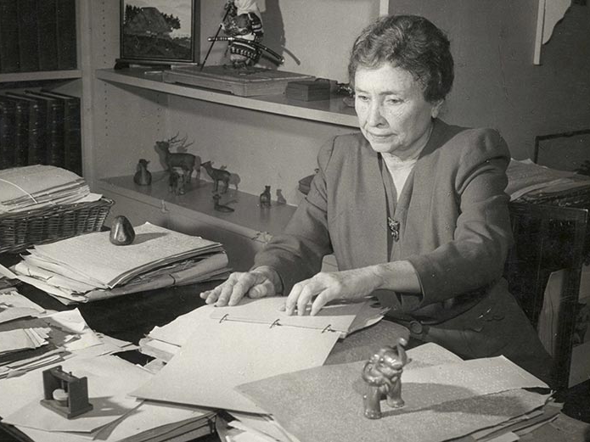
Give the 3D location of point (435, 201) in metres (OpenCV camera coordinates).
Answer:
(0.28, -0.04, 1.53)

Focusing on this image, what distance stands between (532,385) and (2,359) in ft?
2.46

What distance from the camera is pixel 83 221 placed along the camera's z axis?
71.8 inches

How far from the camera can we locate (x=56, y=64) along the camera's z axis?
2.95 meters

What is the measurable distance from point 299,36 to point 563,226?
143 centimetres

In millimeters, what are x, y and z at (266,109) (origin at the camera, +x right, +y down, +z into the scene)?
(-92, -356, 2433)

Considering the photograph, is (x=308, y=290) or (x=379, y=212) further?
(x=379, y=212)

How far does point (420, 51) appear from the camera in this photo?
1.52 metres

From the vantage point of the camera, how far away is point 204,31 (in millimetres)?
3115

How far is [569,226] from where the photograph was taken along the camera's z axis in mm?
1647

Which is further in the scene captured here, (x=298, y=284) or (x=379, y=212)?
(x=379, y=212)

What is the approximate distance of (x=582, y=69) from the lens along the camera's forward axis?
2.34 meters

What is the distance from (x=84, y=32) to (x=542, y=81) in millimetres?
1758

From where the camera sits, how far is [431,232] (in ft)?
5.05

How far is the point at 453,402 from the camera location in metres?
0.93

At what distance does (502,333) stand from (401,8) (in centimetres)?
95

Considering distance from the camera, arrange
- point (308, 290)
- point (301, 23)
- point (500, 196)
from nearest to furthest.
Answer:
point (308, 290) < point (500, 196) < point (301, 23)

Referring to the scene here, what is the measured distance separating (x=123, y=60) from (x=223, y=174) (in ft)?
2.09

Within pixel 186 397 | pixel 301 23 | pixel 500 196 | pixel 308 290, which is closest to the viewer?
pixel 186 397

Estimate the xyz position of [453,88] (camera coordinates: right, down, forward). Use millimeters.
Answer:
(445, -371, 2129)

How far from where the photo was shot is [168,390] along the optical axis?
3.21ft

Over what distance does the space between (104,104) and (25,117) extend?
40cm

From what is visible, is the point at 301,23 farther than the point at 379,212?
Yes
